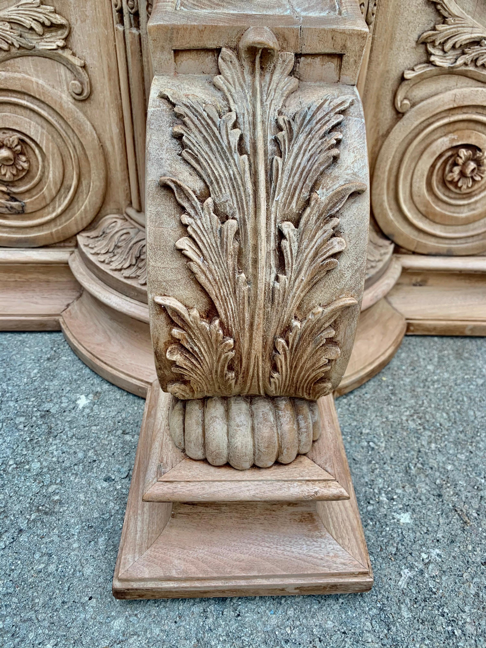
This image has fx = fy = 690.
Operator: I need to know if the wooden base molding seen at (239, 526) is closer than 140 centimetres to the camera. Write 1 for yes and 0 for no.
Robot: 1
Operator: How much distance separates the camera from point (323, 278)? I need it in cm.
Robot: 56.5 centimetres, roughly.
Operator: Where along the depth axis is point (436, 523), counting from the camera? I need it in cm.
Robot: Estimated at 68.7 centimetres.
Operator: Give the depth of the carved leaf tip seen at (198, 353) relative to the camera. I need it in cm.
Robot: The depth is 57.3 centimetres.
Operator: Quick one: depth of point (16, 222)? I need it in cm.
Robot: Around 85.6 centimetres.
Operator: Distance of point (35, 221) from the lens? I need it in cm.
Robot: I'd say 85.3 centimetres.
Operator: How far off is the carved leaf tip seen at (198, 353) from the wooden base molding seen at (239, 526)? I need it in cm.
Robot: ~18.1 centimetres
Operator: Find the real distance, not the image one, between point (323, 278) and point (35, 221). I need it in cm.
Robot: ~44.2 centimetres
